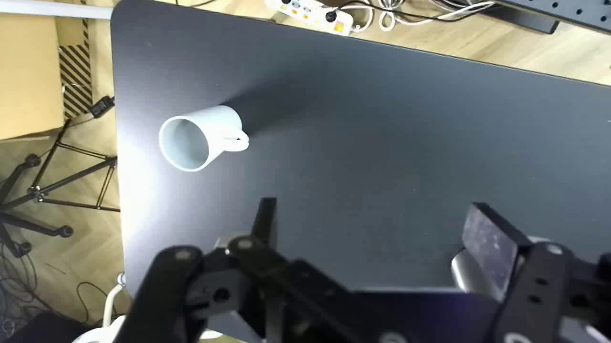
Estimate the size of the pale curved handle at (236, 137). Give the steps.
Real span ≈ 3.8 cm
Opposite edges: (236, 127), (236, 151)
Span in the image = 151 - 127 = 24 px
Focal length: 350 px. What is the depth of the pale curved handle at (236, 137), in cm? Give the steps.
Distance from the camera = focal length · real span / span in the image = 350 · 3.8 / 24 = 55.4 cm
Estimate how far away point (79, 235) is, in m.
2.02
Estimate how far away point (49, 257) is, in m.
2.15
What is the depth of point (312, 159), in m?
0.61
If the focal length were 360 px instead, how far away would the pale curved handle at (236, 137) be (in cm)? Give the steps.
Distance from the camera = focal length · real span / span in the image = 360 · 3.8 / 24 = 57.0 cm
